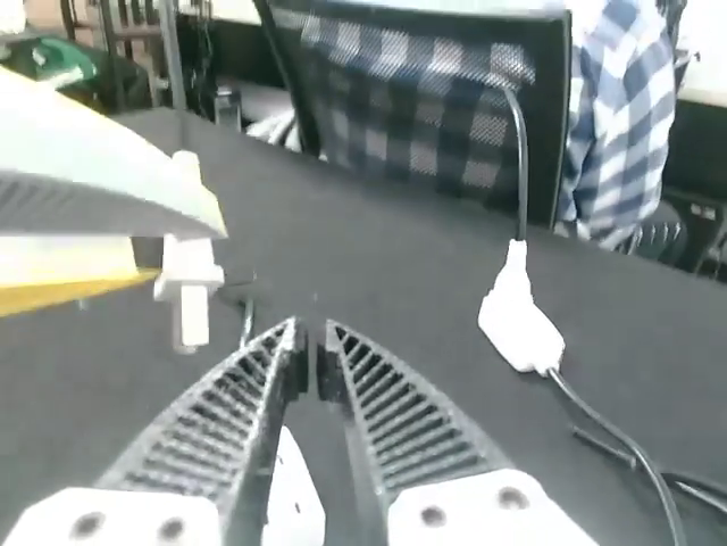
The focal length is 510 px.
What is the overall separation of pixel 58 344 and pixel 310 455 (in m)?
0.168

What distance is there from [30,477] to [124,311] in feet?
0.414

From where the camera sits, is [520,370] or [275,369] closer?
[275,369]

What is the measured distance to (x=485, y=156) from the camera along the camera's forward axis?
50.7 centimetres

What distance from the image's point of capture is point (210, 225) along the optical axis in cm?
12.3

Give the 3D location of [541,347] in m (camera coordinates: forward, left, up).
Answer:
(0.294, -0.105, -0.046)

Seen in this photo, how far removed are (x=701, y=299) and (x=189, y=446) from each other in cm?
41.5

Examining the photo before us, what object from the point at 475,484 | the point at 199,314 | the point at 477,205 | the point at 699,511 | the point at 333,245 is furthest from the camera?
the point at 477,205

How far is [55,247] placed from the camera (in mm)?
127

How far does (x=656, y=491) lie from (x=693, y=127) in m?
1.203

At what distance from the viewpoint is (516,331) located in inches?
11.99

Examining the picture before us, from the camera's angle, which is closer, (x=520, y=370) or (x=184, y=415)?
(x=184, y=415)

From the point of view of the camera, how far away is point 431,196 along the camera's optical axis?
54.3cm

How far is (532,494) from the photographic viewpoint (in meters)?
0.078

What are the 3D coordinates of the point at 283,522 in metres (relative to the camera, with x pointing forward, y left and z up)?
(0.200, 0.029, -0.099)

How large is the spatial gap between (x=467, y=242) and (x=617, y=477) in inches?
9.53

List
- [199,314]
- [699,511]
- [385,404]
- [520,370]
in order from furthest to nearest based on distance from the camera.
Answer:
[520,370], [699,511], [199,314], [385,404]

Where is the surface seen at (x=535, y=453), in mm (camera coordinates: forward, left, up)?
(251, -86, -91)

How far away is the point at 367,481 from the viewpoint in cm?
9.1

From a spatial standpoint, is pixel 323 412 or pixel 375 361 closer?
pixel 375 361

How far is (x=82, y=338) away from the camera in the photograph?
1.006ft

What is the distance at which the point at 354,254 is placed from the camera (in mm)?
420

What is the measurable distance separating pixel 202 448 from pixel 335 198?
44.8 centimetres
